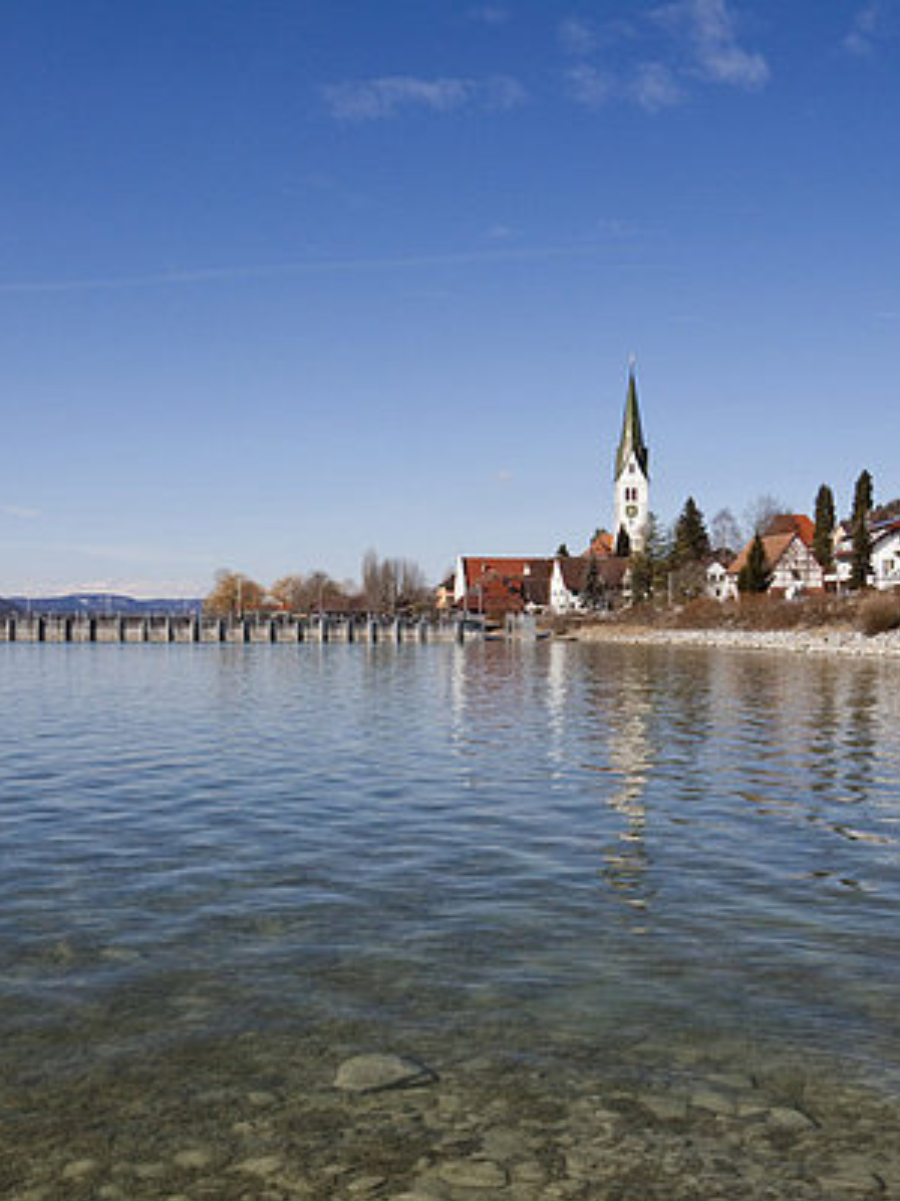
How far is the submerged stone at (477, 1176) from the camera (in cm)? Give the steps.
Opposite edges: (438, 1172), (506, 1175)
Real size ≈ 32.2 cm
Apparent size = √((506 - 438)² + (1175 - 1172)²) = 68 px
Focal length ≈ 1060 px
Distance from the camera = focal length × real size / apparent size = 1060 × 32.2 / 68 = 501.9 cm
